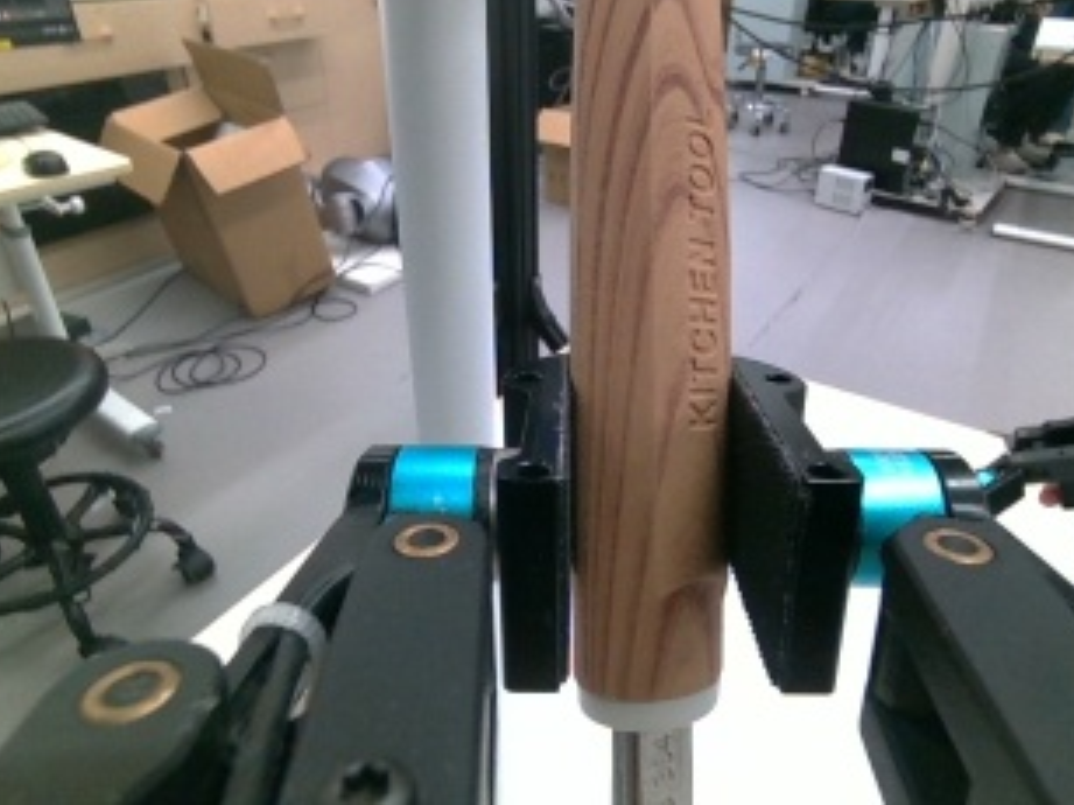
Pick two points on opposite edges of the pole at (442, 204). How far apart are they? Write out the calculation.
Real span: about 1.9 cm
Opposite edges: (397, 206), (492, 203)
Span in the image = sqrt((492 - 397)^2 + (206 - 203)^2) = 95 px
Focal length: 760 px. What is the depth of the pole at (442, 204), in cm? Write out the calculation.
Distance = focal length * real span / span in the image = 760 * 1.9 / 95 = 15.2 cm
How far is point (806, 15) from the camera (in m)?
3.859
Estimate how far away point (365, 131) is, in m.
3.147
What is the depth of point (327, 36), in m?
2.841
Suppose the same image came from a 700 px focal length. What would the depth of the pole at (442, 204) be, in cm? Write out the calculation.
Distance = focal length * real span / span in the image = 700 * 1.9 / 95 = 14.0 cm
